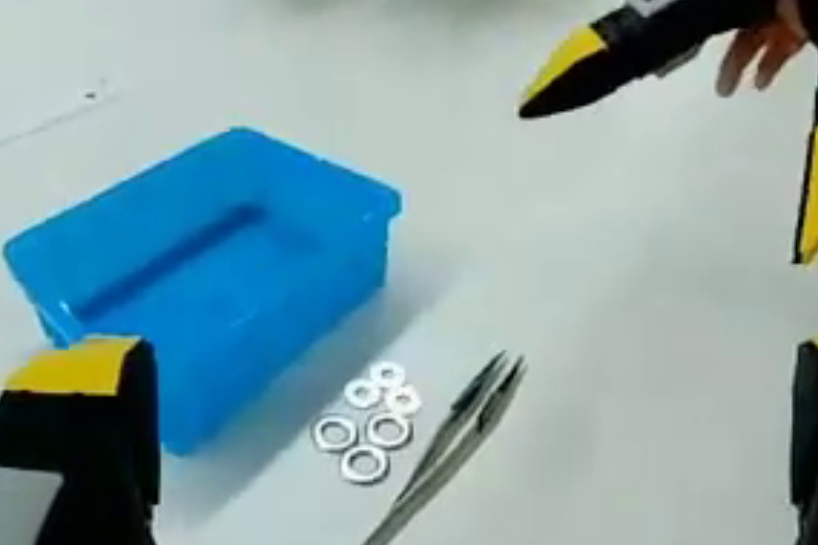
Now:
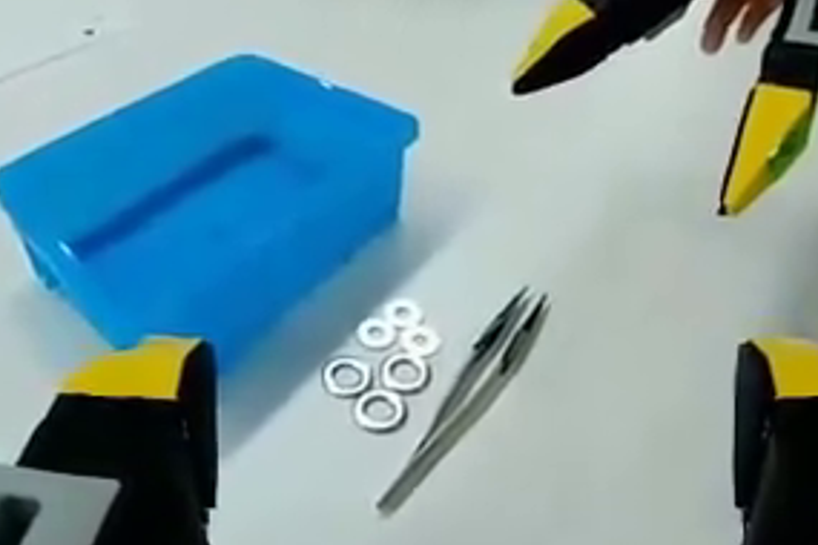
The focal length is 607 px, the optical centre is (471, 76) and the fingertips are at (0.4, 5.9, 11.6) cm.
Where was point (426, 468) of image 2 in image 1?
[405, 518]
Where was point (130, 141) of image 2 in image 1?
[131, 212]
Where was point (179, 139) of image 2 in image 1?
[177, 209]
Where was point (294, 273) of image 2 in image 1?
[285, 339]
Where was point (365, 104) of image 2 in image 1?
[352, 178]
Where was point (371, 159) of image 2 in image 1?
[357, 230]
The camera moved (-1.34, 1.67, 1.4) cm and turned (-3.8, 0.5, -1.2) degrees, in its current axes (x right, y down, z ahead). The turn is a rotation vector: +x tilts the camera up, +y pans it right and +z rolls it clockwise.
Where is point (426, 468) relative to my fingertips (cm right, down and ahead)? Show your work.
Match in image 1: (405, 518)
Lens distortion: too large to triangulate
Depth by eye ≈ 17.4 cm
Right of the camera ≈ -1.5 cm
Down from the camera ≈ 13.3 cm
From the fingertips = (right, down, depth) − fingertips = (-1.5, 13.3, 17.4) − (0.4, 5.9, 11.6) = (-1.9, 7.4, 5.8) cm
Would closing now pinch that exact spot? no
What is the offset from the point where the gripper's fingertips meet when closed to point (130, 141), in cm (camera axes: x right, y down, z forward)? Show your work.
Match in image 1: (131, 212)
Lens distortion: too large to triangulate
Depth by eye ≈ 26.0 cm
Right of the camera ≈ -16.5 cm
Down from the camera ≈ 3.2 cm
From the fingertips = (right, down, depth) − fingertips = (-16.5, 3.2, 26.0) − (0.4, 5.9, 11.6) = (-16.9, -2.7, 14.4) cm
Would closing now pinch that exact spot? no
